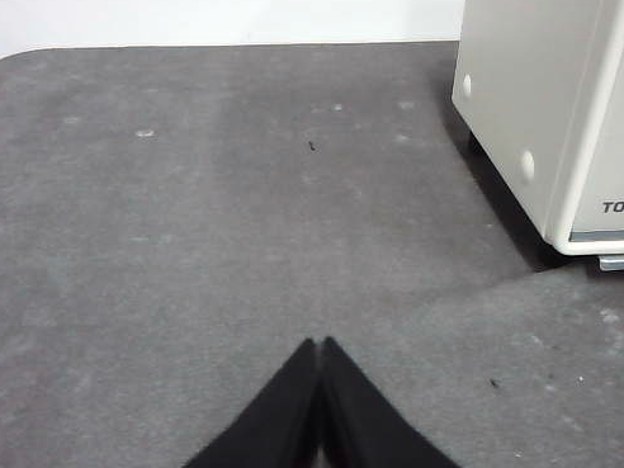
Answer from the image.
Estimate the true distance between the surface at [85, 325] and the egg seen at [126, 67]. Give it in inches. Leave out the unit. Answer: not visible
